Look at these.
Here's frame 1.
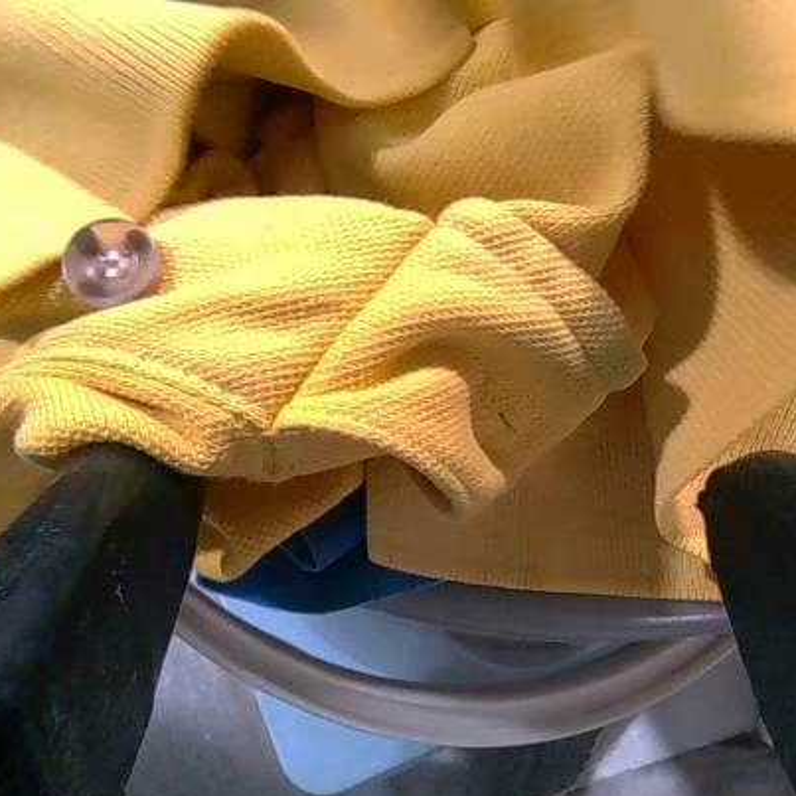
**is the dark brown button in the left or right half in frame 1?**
left

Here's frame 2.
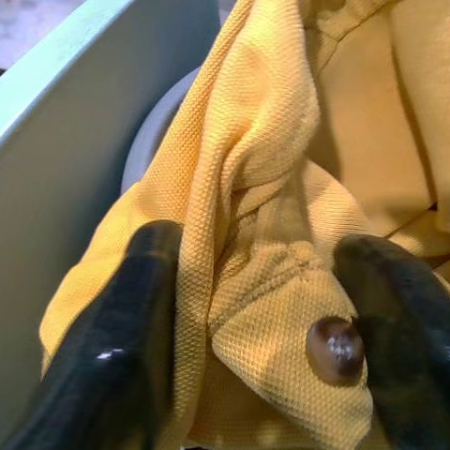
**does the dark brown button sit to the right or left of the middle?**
right

